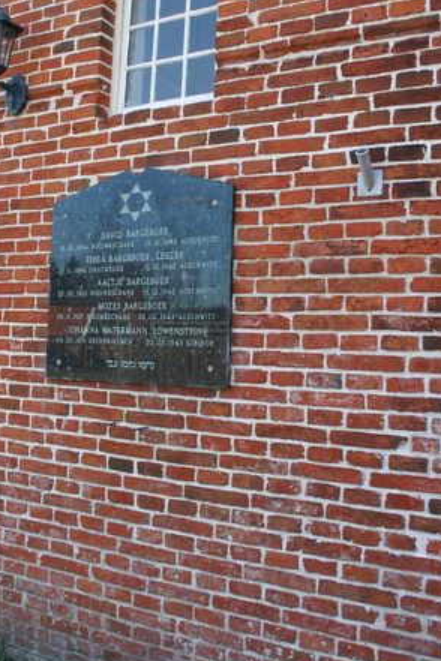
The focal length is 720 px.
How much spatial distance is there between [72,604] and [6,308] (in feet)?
5.49

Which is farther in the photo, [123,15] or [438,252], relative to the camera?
[123,15]

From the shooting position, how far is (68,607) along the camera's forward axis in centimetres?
383

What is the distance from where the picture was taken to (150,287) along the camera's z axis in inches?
143

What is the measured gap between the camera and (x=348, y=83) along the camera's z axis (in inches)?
127

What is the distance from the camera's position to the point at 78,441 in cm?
386

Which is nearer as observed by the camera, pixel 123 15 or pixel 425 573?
pixel 425 573

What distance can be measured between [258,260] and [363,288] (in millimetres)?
526

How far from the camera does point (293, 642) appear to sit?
3.18 m

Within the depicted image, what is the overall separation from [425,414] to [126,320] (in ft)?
5.11

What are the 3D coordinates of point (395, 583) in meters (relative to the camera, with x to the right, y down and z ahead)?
(0.71, 1.02, 2.99)

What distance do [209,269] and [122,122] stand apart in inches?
41.2

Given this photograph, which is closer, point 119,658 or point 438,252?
point 438,252

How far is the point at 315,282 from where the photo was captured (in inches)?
128

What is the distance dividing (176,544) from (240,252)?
4.74 ft

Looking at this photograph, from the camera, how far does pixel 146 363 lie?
363 centimetres

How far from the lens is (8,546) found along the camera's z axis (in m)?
4.07

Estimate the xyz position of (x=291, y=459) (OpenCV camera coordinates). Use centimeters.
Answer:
(32, 57, 324)

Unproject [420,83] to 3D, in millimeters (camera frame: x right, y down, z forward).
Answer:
(868, -1073, 3078)

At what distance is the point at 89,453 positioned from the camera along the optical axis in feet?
12.5

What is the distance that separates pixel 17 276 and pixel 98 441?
3.60 feet
